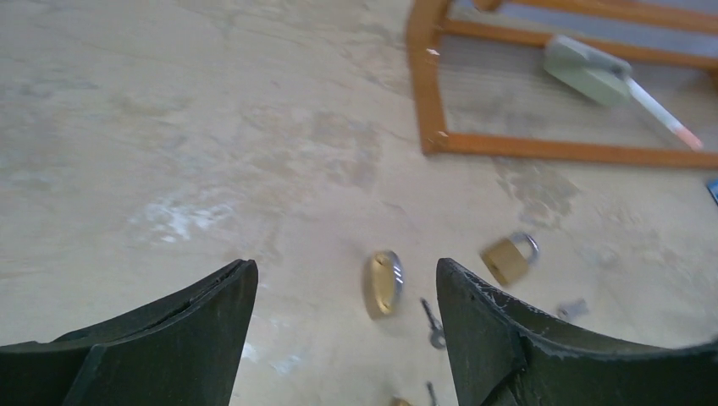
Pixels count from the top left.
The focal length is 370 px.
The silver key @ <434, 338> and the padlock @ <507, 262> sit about 10 centimeters from each other.
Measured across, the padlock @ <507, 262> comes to 4 centimeters.
